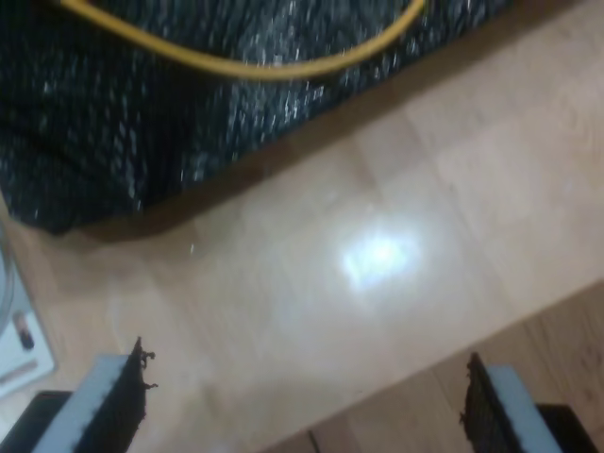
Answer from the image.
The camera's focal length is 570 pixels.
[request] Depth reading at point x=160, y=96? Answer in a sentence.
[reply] The camera sees point x=160, y=96 at a depth of 365 millimetres.
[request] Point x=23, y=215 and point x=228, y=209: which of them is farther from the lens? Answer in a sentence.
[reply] Comparing point x=23, y=215 with point x=228, y=209, the object at greater depth is point x=228, y=209.
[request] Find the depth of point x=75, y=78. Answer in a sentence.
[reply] Point x=75, y=78 is at a depth of 370 millimetres.
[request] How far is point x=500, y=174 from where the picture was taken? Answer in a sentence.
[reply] Point x=500, y=174 is at a depth of 414 millimetres.
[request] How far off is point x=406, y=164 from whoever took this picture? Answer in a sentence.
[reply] The distance from the camera to point x=406, y=164 is 419 millimetres.
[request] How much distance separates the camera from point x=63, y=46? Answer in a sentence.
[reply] The image puts point x=63, y=46 at a depth of 372 millimetres.
